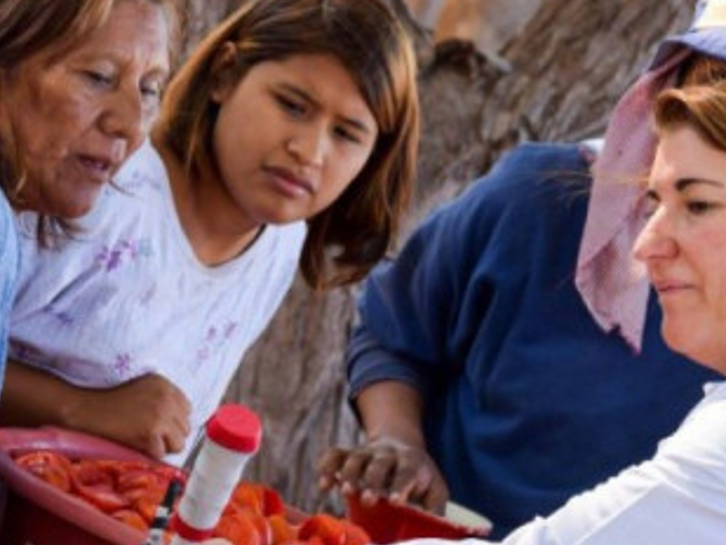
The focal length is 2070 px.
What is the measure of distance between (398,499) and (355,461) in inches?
3.5

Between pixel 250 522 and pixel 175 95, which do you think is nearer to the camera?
pixel 250 522

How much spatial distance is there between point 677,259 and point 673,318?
8 cm

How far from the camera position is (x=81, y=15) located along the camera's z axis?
8.52ft

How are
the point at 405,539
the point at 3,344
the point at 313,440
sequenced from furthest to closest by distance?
1. the point at 313,440
2. the point at 405,539
3. the point at 3,344

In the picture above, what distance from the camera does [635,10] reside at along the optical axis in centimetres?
453

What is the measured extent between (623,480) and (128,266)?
3.01 feet

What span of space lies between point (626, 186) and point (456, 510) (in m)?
0.52

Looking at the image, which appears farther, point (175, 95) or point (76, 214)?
point (175, 95)

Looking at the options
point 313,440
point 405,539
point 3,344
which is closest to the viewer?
point 3,344

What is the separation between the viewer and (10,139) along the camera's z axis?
2.54 m

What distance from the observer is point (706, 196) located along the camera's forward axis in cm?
244

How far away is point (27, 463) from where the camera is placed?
103 inches

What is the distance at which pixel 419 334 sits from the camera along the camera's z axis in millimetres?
3245

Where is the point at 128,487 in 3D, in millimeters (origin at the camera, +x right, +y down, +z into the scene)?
(-299, 274, 2648)

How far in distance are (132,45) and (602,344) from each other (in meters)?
0.82

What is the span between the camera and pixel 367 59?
3.16 meters

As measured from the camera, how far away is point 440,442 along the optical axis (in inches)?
125

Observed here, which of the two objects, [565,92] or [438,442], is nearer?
[438,442]

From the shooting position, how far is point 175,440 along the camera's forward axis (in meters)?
2.92

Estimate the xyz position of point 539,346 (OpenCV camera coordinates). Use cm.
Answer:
(26, 11, 304)

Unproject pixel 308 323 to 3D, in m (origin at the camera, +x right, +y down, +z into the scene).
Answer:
(-0.12, 0.11, 4.43)

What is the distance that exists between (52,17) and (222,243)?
2.26 ft
